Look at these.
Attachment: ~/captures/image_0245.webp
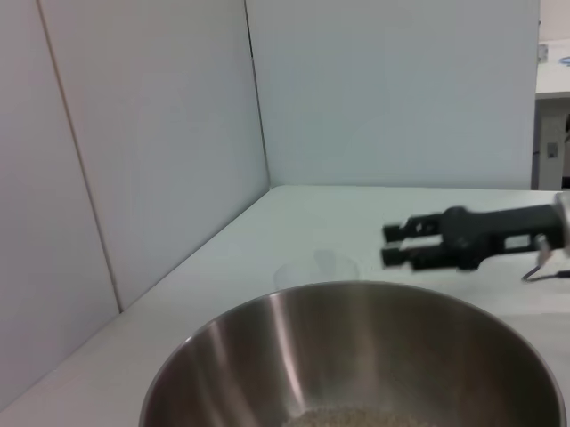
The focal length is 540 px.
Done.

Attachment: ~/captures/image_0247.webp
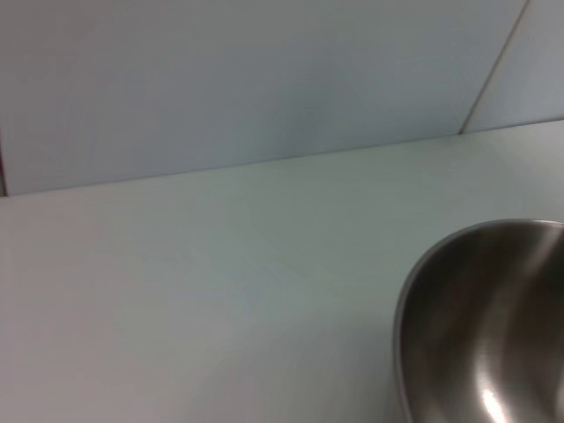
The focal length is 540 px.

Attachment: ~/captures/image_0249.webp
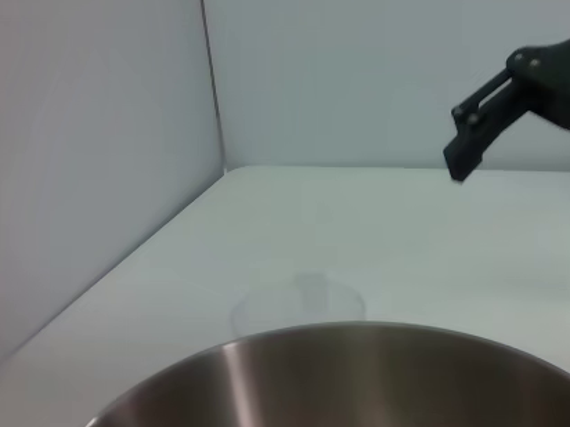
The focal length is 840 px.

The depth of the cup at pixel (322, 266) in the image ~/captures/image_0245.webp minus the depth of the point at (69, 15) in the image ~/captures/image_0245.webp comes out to one hundred twenty-two millimetres.
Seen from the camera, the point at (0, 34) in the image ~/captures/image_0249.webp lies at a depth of five hundred fifty-seven millimetres.
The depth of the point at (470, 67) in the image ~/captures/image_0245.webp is seven hundred seventeen millimetres.
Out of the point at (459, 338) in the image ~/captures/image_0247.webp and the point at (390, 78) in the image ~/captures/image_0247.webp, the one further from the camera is the point at (390, 78) in the image ~/captures/image_0247.webp.
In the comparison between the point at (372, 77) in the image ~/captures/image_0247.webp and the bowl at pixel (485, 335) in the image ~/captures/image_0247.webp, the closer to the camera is the bowl at pixel (485, 335) in the image ~/captures/image_0247.webp.
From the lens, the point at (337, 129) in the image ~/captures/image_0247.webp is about four hundred thirty-one millimetres away.
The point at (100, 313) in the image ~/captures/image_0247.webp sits two hundred eighty-seven millimetres from the camera.
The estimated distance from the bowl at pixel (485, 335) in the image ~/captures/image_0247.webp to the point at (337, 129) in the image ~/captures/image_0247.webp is two hundred three millimetres.
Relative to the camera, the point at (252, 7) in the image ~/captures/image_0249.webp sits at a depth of eight hundred nineteen millimetres.
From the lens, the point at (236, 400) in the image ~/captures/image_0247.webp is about two hundred sixty-five millimetres away.
